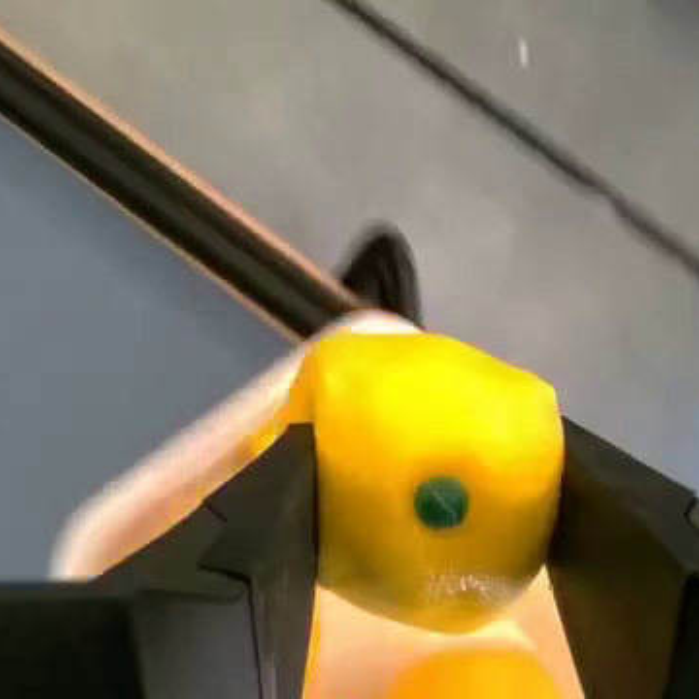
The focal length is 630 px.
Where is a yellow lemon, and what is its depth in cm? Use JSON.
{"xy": [433, 482], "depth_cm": 8.5}
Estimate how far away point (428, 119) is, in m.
1.583
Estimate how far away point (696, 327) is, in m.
1.617
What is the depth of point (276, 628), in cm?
7.8
